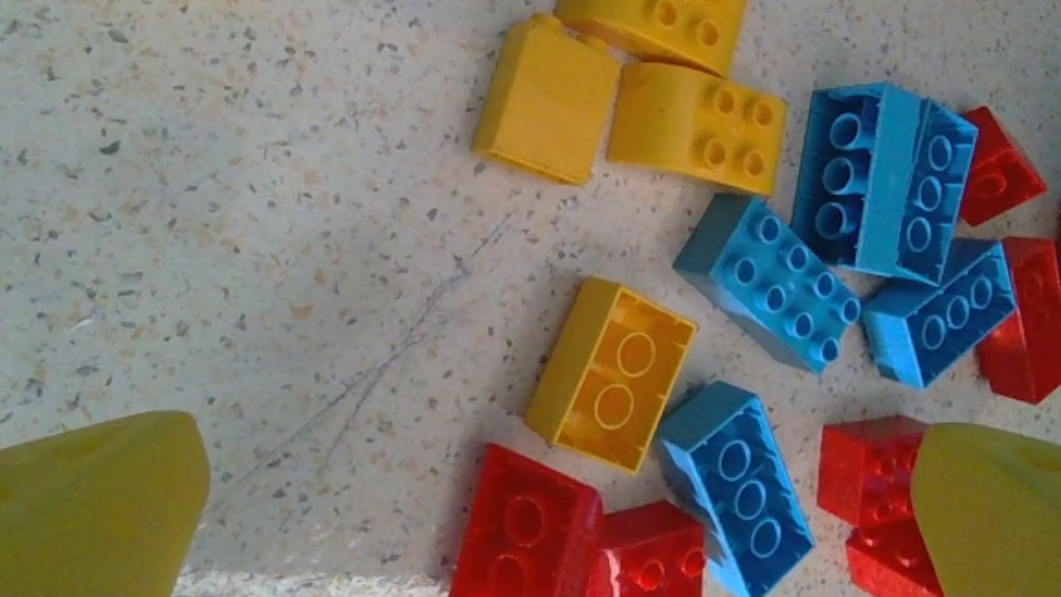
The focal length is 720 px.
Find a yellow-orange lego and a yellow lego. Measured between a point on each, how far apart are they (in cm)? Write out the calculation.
Yellow-orange lego: at (659, 0), depth ≈ 20.6 cm
Yellow lego: at (603, 395), depth ≈ 20.7 cm
Gap across the image ≈ 11.5 cm
Depth gap = 20.7 - 20.6 = 0.1 cm
Total distance = √(gap across the image² + depth gap²) = √(11.5² + 0.1²) = 11.5 cm
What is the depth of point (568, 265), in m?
0.22
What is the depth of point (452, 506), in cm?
20.6
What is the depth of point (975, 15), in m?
0.31
